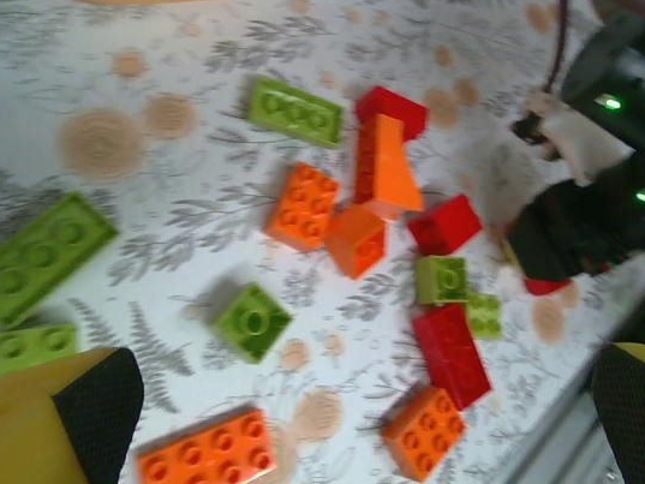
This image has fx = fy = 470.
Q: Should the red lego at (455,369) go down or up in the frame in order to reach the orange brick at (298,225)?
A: up
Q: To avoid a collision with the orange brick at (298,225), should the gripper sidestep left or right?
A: right
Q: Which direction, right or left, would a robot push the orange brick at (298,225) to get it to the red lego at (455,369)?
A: right
